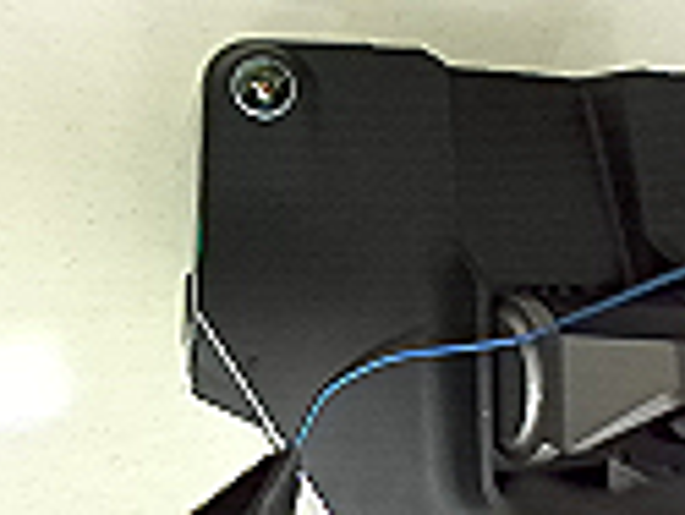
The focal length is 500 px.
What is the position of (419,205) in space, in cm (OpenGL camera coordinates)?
(6.7, 4.5, -43.0)

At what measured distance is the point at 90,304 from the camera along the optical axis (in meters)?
0.672

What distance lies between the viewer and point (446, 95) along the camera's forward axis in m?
0.454

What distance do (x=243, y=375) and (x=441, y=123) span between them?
277 mm

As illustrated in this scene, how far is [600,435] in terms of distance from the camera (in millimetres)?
288

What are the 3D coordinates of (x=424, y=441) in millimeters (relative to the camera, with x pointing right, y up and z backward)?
(65, -144, -387)

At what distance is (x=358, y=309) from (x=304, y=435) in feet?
0.346

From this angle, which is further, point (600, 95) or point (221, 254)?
point (600, 95)

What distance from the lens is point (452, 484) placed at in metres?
0.378

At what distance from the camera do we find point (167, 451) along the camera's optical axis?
663 millimetres

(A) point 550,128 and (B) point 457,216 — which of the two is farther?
(A) point 550,128

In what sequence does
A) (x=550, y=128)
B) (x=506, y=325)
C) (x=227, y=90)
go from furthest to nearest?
(x=550, y=128), (x=227, y=90), (x=506, y=325)

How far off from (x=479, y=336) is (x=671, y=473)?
14.4 centimetres

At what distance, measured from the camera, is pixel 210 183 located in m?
0.414

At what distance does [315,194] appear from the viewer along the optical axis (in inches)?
16.68

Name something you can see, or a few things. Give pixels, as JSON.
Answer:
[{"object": "thin blue wire", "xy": [512, 336]}]

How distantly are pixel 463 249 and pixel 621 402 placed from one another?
7.03 inches

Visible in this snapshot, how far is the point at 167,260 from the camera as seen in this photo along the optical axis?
688 millimetres
